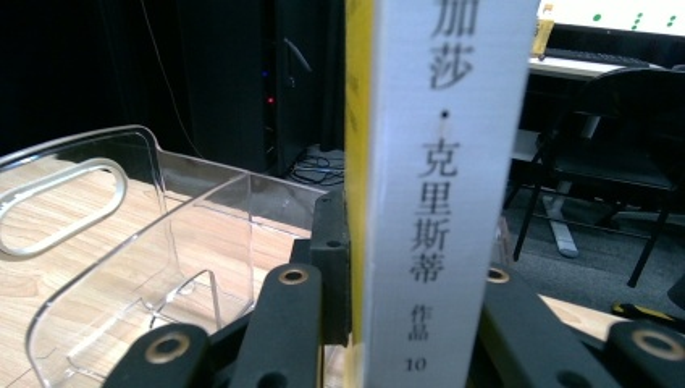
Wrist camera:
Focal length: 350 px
[request] Farther one, the rack at (121, 259) or the surface at (435, 207)? Answer in a sentence.
[reply] The rack at (121, 259) is the farther one.
[request] Please verify whether the lens is less than 7 cm from the book at (440, 202). (Y/N)
[reply] Y.
[request] I'd like the distance from the camera to the surface at (666, 159). Answer in a sentence.
[reply] I'd say 152.3 cm.
[request] Is the surface at (125, 120) farther from the camera than the surface at (241, 210), or is it the other way around? Answer in a sentence.
[reply] That's the surface at (125, 120).
